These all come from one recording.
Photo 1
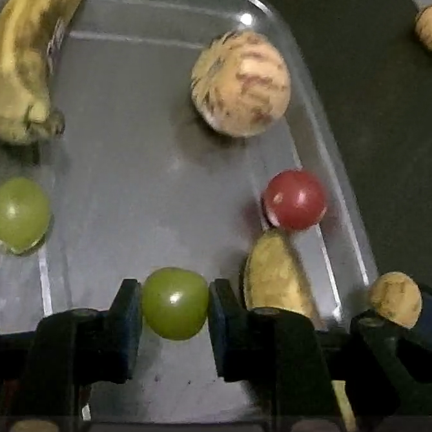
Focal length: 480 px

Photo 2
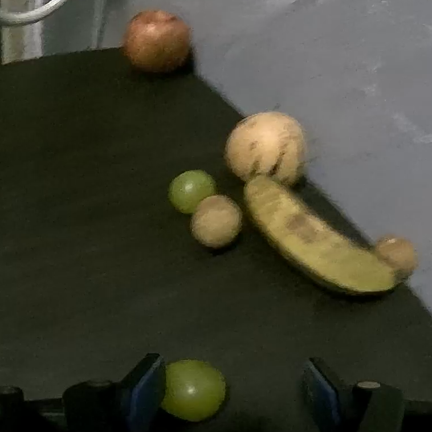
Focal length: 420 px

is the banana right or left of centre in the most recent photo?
right

